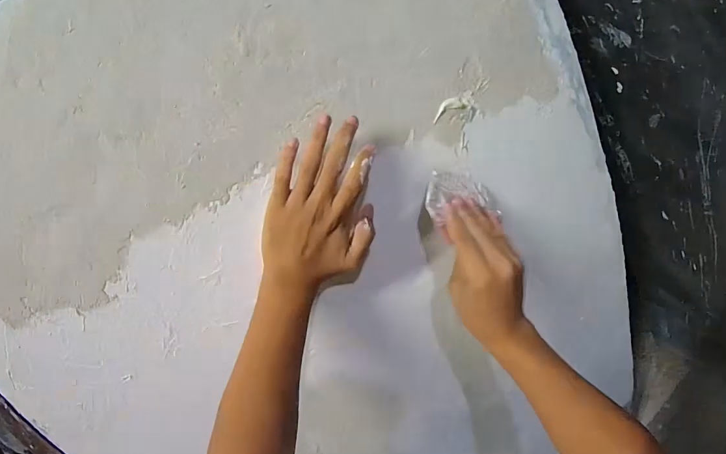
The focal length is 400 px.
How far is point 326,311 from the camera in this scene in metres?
0.440

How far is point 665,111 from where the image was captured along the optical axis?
51.2cm

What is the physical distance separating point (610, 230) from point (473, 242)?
0.366 metres

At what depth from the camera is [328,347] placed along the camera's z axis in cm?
45.0

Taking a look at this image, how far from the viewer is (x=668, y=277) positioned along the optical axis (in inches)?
33.69

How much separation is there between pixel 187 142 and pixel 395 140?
210 mm

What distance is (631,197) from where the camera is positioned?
0.767m

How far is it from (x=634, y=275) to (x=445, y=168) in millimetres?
1009

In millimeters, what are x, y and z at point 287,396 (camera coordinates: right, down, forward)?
(-65, 140, 307)

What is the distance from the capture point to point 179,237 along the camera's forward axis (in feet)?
1.178

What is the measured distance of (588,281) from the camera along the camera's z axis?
590 mm

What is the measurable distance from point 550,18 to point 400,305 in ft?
1.358

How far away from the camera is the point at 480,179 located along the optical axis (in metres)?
0.455

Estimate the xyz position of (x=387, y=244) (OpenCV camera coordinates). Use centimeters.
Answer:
(2.7, 1.9, 43.9)

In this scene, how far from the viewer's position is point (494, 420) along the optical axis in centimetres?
61.1

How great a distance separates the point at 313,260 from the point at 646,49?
569 millimetres

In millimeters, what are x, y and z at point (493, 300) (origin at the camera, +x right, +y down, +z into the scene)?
(115, 67, 341)
